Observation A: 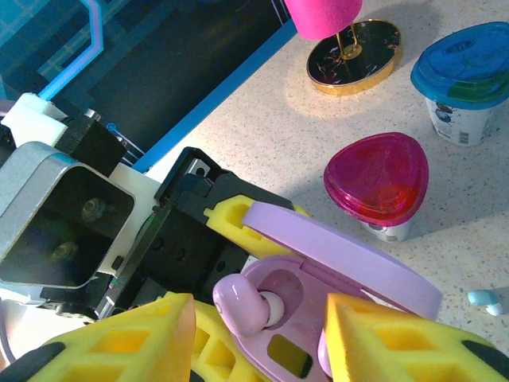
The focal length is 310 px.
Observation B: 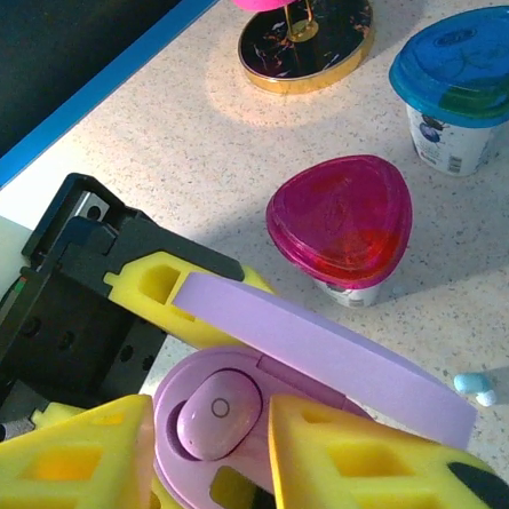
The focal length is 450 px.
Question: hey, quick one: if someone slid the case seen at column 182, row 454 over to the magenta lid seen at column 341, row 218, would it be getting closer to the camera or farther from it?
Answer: farther

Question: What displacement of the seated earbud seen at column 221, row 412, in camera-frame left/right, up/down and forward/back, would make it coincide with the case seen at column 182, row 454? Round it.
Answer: left 1 centimetre, down 1 centimetre and forward 0 centimetres

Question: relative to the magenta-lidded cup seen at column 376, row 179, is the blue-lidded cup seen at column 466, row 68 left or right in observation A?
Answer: right

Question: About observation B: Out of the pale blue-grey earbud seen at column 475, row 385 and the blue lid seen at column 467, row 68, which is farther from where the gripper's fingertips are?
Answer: the blue lid

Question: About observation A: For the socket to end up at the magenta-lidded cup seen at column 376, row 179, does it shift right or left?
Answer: right

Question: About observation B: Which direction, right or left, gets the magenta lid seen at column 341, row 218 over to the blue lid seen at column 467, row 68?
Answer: right

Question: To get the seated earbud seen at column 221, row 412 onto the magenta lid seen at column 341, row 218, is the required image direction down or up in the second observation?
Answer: up

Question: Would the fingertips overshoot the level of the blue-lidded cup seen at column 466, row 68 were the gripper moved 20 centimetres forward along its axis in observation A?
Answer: no

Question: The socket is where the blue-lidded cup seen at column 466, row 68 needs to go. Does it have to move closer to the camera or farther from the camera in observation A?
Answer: closer

